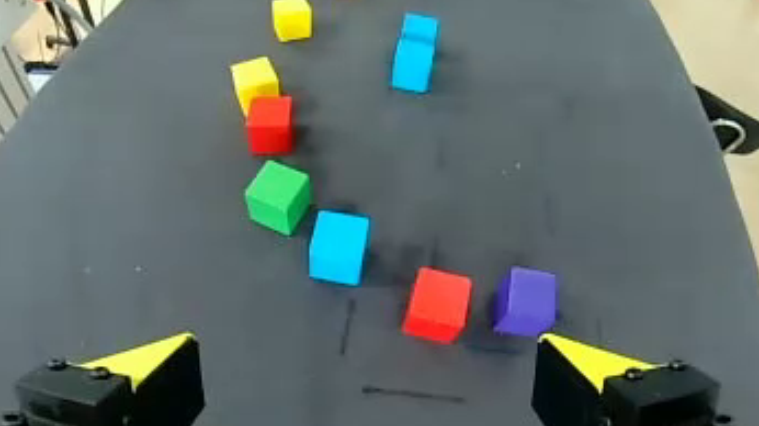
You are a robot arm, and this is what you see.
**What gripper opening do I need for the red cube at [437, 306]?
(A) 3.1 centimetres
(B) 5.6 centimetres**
(A)

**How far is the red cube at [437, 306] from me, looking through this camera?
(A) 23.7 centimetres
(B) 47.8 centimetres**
(A)

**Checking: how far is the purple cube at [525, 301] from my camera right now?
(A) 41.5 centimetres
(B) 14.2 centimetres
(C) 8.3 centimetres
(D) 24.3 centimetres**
(D)

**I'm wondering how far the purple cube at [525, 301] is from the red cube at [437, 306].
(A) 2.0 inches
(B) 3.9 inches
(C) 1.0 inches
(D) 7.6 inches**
(A)

